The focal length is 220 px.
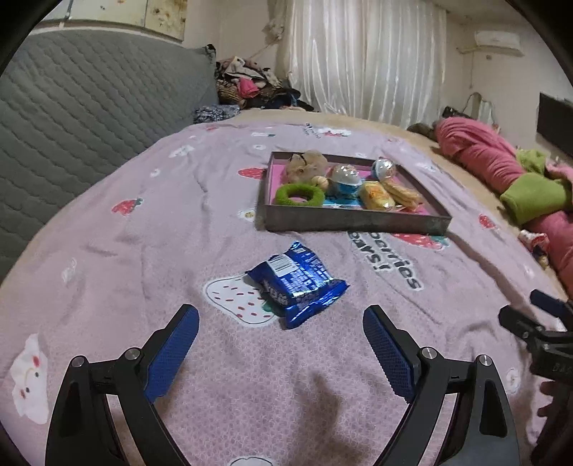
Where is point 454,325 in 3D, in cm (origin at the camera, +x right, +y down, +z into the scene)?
(16.9, 7.8, 15.9)

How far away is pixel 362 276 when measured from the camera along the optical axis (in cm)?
22.2

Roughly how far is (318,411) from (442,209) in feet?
1.207

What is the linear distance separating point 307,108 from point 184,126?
4.809 ft

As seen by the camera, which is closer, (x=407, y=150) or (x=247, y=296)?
(x=247, y=296)

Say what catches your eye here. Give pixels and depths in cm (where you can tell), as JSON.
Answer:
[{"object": "round blue capsule", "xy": [344, 178], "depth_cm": 33.0}, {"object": "dark shallow tray", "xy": [352, 222], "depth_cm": 29.0}, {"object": "clear ball", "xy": [384, 169]}, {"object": "beige soft toy", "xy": [306, 167], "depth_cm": 37.9}, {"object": "pink bedspread", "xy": [143, 229], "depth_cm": 25.7}, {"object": "blue snack packet", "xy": [297, 283], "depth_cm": 18.4}]

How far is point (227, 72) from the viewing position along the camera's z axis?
56.79 inches

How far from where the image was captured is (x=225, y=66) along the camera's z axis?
1.465 meters

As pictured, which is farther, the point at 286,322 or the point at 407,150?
the point at 407,150

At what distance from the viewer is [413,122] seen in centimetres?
229.8

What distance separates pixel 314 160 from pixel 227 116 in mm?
1018

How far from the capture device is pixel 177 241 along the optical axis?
246 mm

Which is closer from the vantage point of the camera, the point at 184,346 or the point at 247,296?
the point at 184,346

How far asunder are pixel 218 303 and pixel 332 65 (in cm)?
273.7

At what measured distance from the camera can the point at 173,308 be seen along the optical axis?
0.175 meters

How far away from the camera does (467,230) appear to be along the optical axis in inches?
11.92

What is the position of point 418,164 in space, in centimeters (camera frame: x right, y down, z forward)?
(42.3, -25.4, 56.4)

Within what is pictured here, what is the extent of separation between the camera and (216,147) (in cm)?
54.4
